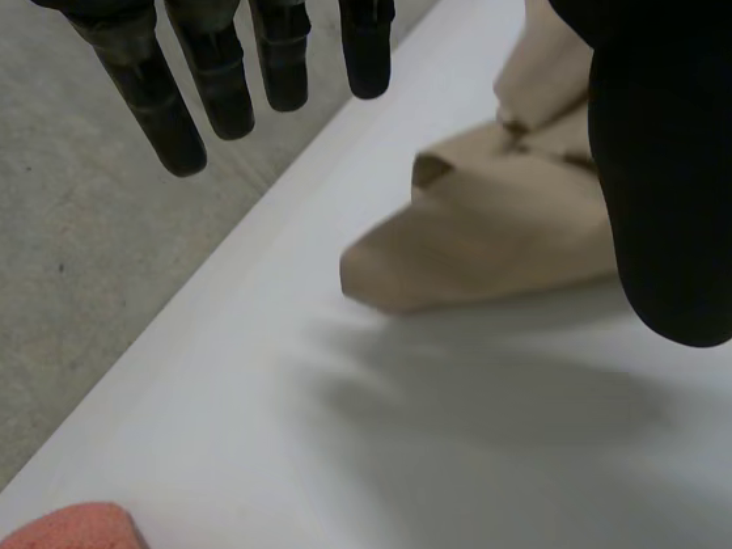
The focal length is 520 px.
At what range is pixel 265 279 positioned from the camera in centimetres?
38.2

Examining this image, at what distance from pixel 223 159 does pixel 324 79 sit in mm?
170

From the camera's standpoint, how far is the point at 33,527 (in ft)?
0.898

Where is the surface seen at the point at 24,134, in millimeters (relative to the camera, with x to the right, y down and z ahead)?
(-320, -131, 484)

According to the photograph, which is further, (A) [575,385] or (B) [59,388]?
(B) [59,388]

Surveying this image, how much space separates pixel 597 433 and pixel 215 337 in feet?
0.954

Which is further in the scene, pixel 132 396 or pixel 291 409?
pixel 132 396

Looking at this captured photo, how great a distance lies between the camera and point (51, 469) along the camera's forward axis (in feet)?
1.386

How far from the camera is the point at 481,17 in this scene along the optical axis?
48.6 centimetres

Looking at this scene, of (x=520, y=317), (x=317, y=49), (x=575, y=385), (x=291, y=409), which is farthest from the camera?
(x=317, y=49)

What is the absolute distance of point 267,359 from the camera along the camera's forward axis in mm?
286

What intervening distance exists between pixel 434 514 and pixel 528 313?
74 millimetres

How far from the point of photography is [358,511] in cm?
16.7

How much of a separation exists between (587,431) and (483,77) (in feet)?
0.963

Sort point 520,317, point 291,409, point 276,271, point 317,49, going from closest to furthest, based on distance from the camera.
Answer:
point 520,317 < point 291,409 < point 276,271 < point 317,49

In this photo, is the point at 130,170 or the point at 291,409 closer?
the point at 291,409

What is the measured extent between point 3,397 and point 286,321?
35.7 centimetres

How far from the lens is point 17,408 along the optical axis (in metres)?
0.494

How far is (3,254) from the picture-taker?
0.481 meters

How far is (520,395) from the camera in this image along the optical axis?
0.516 feet

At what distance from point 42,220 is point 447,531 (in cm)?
50.1

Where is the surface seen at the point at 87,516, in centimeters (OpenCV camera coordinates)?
(-14.0, 12.2, 26.1)

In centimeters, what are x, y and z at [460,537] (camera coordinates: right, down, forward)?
(2.5, 7.1, 13.8)
